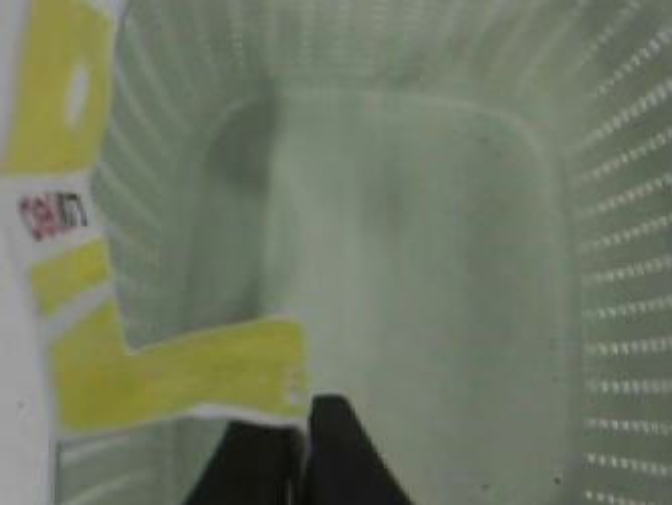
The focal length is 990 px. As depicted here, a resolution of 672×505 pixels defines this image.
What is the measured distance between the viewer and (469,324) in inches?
12.19

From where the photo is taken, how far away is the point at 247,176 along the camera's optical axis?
0.311 meters

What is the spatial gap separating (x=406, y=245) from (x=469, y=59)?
0.199ft

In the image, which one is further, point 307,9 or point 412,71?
point 412,71

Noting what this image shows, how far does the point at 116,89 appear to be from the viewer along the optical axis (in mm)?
234

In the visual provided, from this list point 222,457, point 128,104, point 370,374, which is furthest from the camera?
point 370,374

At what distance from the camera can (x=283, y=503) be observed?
9.8 cm

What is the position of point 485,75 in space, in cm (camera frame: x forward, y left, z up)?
(31.3, -4.7, 5.6)

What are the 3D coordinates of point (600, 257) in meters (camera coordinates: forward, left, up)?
(0.303, -0.079, -0.001)

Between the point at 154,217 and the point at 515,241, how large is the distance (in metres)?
0.113

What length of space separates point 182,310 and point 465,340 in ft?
0.287

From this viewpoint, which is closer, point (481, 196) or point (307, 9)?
point (307, 9)

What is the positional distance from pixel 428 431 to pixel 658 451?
0.067 metres

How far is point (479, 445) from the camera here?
304 millimetres

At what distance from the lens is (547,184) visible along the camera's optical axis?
31.7 centimetres

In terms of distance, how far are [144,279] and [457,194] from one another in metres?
0.102

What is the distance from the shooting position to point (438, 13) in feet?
0.930

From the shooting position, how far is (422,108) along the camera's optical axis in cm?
31.9

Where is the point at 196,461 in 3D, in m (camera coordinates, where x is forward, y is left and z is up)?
(0.296, 0.042, -0.062)

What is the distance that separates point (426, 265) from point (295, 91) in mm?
69

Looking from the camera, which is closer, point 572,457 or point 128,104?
point 128,104

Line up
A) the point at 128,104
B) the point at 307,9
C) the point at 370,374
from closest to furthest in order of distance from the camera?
the point at 128,104, the point at 307,9, the point at 370,374

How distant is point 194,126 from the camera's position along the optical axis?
12.06 inches
